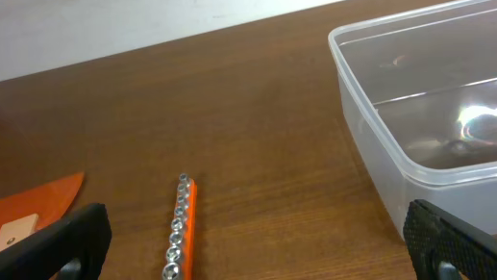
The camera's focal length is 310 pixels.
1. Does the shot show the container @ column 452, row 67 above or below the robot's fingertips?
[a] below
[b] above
[b] above
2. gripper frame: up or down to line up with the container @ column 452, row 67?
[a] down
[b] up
[a] down
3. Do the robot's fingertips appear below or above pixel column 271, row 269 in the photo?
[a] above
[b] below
[a] above
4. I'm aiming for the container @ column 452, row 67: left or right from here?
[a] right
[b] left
[a] right
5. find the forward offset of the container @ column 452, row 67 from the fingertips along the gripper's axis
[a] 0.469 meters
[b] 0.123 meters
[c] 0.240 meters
[c] 0.240 meters
